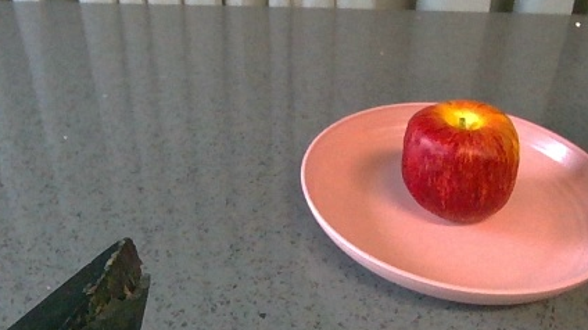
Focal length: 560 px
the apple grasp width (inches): 2.6
